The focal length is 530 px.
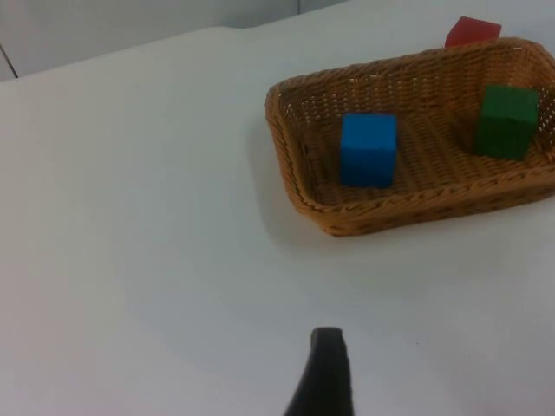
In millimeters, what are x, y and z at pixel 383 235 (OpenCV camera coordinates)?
(95, 16, 493)

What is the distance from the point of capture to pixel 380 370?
1.343 ft

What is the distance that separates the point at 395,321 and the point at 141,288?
8.69 inches

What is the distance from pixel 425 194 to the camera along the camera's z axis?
0.439 m

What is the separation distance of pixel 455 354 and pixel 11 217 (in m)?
0.436

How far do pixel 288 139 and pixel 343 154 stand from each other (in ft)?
0.175

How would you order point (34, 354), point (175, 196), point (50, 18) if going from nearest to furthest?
point (34, 354)
point (175, 196)
point (50, 18)

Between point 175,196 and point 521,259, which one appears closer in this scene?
point 521,259

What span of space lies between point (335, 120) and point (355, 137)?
0.092 m

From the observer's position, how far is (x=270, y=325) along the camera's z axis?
17.33 inches

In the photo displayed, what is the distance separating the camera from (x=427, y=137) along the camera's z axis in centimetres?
55.9

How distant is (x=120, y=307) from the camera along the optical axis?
1.513 ft

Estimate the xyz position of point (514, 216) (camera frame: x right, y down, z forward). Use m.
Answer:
(0.216, -0.002, 0.497)

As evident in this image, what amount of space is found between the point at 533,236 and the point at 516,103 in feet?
0.410

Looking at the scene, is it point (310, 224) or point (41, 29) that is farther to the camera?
point (41, 29)

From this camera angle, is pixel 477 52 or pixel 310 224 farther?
pixel 477 52

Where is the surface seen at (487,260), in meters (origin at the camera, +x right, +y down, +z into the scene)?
(0.180, 0.037, 0.468)

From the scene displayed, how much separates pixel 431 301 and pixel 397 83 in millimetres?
242

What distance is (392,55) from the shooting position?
67.2 cm

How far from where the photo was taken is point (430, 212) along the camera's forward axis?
0.477 metres

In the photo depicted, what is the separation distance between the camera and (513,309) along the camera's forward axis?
1.429ft

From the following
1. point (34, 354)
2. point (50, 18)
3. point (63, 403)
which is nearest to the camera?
point (63, 403)

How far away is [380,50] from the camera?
0.681 m
